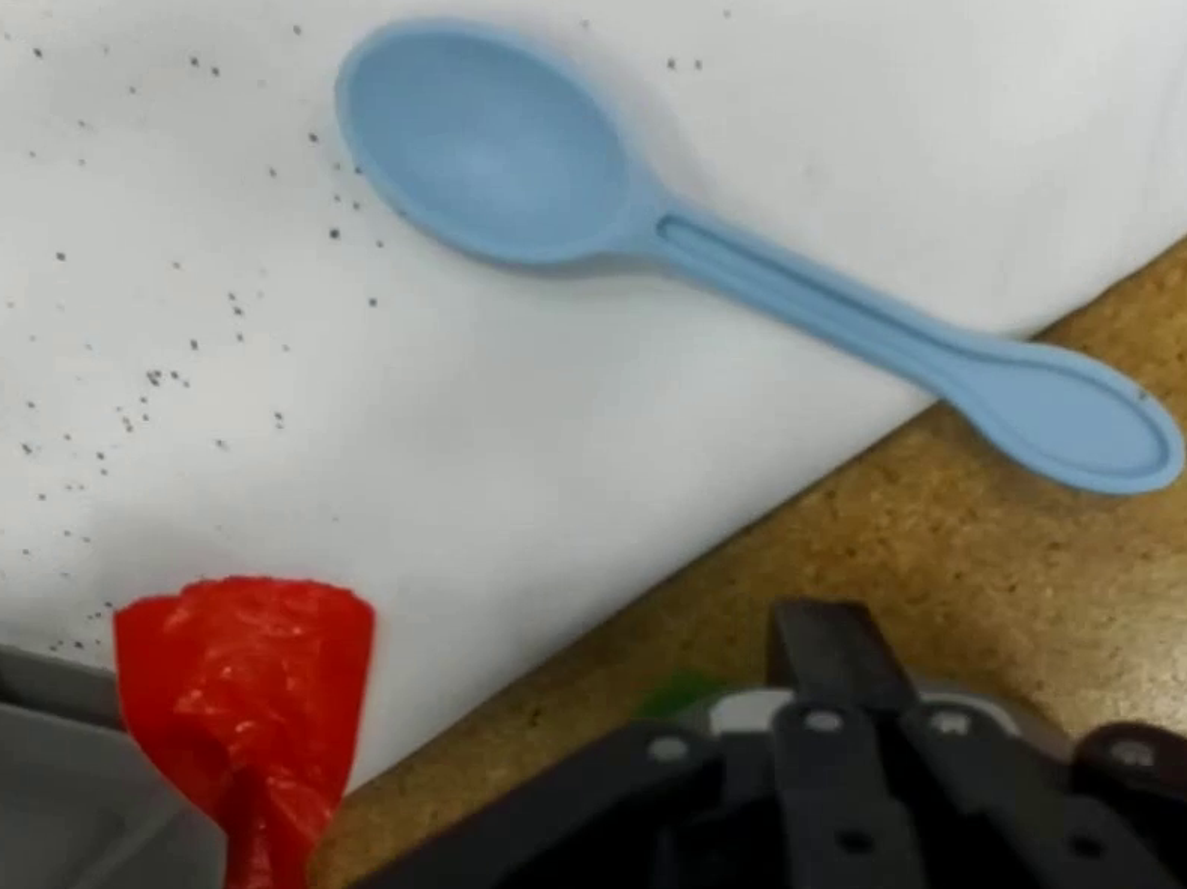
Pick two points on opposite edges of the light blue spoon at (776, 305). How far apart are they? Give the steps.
Real size ≈ 13.8 cm
Edge pixels: (345, 63), (1112, 494)
Apparent size = √((1112 − 345)² + (494 − 63)²) = 880 px
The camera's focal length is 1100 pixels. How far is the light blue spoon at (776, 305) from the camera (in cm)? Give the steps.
Distance = focal length × real size ÷ apparent size = 1100 × 13.8 ÷ 880 = 17.2 cm
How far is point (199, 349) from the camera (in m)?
0.19
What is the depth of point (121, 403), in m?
0.19
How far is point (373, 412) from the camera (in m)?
0.19
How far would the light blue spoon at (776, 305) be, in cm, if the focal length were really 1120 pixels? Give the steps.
Distance = focal length × real size ÷ apparent size = 1120 × 13.8 ÷ 880 = 17.6 cm
